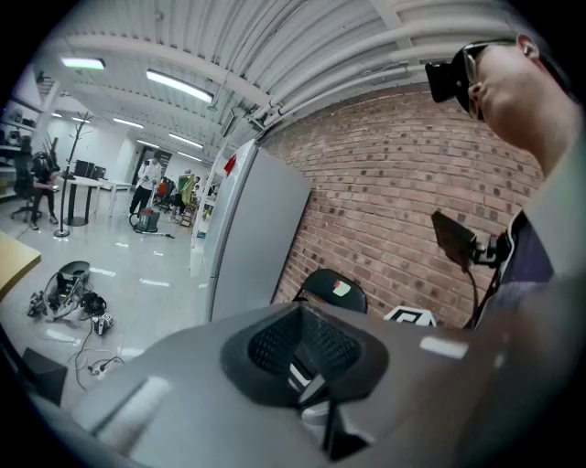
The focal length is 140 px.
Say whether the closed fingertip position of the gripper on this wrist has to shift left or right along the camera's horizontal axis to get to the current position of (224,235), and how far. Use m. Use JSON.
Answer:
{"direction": "left", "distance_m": 0.412}

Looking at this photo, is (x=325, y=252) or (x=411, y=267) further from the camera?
(x=325, y=252)

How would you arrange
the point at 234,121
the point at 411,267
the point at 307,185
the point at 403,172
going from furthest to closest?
1. the point at 234,121
2. the point at 307,185
3. the point at 403,172
4. the point at 411,267

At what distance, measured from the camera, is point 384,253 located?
25.18 inches

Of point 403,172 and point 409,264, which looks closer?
point 409,264

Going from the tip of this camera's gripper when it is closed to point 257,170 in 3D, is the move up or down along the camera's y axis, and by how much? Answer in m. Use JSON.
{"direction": "up", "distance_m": 0.424}

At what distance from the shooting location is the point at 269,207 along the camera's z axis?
2.848 feet

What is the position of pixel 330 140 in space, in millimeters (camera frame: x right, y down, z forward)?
(307, -839, 1075)

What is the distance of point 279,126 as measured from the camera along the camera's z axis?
1959mm

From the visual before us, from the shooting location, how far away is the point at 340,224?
0.867 m

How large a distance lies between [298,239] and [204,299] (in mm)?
820

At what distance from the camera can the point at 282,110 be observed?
56.11 inches

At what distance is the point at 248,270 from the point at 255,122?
2.451 m

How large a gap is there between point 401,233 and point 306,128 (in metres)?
1.541

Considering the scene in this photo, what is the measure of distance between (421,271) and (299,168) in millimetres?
1286

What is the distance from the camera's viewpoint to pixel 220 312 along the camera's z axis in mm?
845

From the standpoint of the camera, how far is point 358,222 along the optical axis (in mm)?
779

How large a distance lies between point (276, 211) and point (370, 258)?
0.640m

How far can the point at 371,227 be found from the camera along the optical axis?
2.352 feet

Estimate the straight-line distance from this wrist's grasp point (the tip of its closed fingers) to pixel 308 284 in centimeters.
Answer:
81.6

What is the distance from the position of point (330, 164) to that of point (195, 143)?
4.894 metres

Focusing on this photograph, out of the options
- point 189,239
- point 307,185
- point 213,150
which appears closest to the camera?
point 307,185

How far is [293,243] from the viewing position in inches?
45.53

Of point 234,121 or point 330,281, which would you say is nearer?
point 330,281

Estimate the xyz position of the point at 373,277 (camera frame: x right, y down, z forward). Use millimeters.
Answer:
(408, 230, 654)

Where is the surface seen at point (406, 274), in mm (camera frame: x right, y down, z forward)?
(526, 194, 535)

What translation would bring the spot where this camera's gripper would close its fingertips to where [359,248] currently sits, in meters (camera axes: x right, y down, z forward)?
(0.357, 0.028, 0.636)
